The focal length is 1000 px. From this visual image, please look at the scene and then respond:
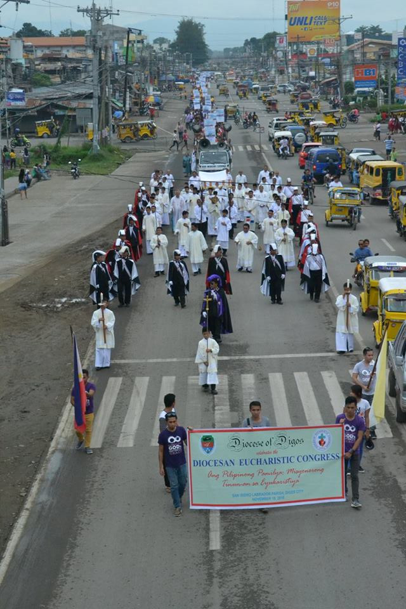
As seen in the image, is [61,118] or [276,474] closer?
[276,474]

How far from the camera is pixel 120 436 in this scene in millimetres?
14492

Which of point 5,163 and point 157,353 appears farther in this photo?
point 5,163

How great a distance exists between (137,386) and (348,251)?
13.3 meters

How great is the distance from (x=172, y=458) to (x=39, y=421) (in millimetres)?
4385

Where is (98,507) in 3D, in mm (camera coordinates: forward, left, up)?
(11984, 1253, -2442)

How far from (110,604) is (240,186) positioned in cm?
2341

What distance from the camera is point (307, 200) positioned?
3478cm

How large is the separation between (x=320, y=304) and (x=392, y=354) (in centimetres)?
714

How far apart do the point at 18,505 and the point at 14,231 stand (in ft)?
78.9

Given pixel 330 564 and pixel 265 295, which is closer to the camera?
pixel 330 564

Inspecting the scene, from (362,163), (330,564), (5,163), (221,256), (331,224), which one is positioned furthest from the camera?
(5,163)

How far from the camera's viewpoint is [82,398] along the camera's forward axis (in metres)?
13.6

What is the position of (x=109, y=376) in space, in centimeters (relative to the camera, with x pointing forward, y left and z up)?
(1764, 165, -127)

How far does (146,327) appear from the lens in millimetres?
20922

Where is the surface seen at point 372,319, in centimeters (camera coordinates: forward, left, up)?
(2089, -354, -31)

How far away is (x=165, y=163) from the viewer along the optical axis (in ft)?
181

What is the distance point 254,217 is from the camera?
3183cm

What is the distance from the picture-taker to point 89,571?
1031 centimetres

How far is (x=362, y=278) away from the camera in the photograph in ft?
75.4

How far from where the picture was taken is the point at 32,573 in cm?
1039

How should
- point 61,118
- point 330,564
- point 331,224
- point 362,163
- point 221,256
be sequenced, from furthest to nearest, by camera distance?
1. point 61,118
2. point 362,163
3. point 331,224
4. point 221,256
5. point 330,564

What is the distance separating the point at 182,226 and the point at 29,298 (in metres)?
4.85
